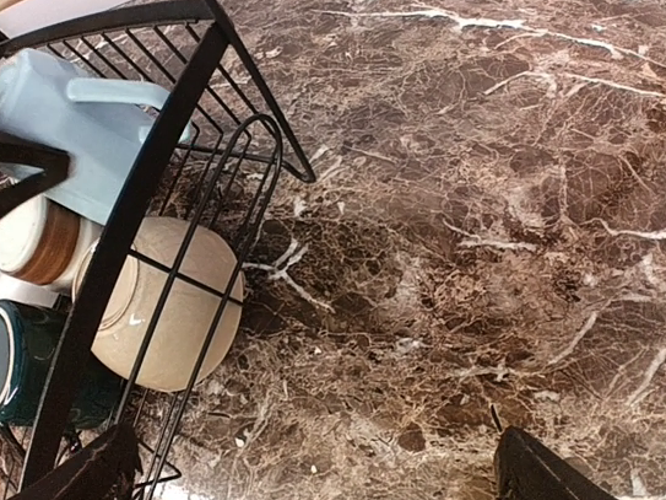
The straight-line distance between the gripper tips and the beige bowl at pixel x=209, y=263 is 0.155 m.
